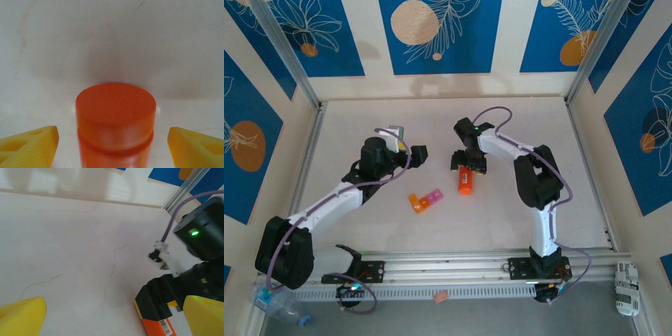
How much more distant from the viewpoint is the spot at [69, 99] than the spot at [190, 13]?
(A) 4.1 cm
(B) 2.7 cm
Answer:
A
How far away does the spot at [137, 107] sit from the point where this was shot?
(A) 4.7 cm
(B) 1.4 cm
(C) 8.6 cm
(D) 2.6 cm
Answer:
C
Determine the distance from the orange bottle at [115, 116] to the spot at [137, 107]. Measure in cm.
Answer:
1.6 cm
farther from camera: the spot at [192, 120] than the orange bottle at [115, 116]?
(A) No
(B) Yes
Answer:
B
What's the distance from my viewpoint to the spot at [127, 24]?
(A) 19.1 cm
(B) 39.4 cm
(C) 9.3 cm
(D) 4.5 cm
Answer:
C
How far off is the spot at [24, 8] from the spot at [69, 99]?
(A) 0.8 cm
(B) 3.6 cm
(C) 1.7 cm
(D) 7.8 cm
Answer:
D
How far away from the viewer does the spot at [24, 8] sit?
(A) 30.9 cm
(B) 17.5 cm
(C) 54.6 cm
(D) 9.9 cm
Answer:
D
